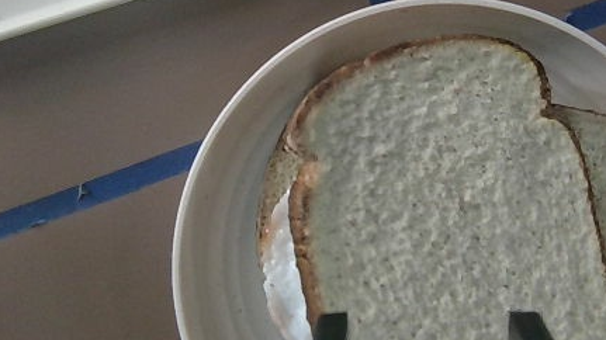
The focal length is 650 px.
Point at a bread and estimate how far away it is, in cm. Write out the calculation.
Position in the image: (440, 207)
Edges: (303, 282), (590, 205)
Span in pixels = sqrt((590 - 303)**2 + (282 - 205)**2) = 297 px
Actual span ~ 10.3 cm
Distance from the camera = focal length * actual span / span in pixels = 650 * 10.3 / 297 = 22.5 cm
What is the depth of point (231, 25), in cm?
26.4
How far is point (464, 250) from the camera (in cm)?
22.3
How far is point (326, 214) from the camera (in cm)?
21.5
